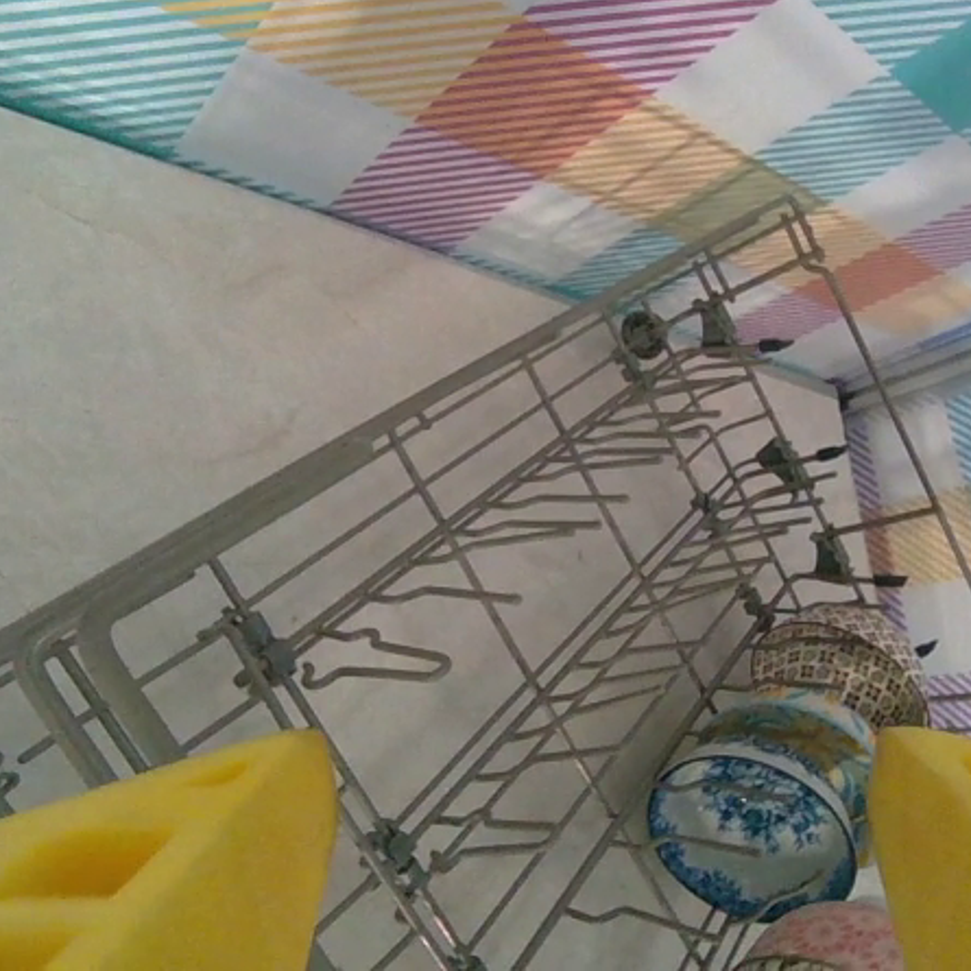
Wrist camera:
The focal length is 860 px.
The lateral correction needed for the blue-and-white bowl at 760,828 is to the right.
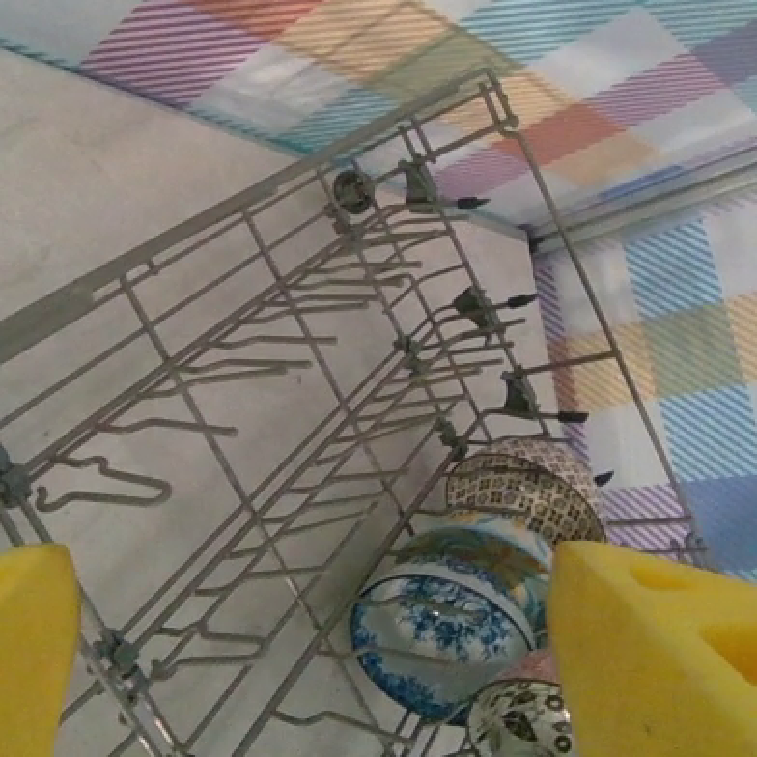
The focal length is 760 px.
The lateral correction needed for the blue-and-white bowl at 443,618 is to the right.
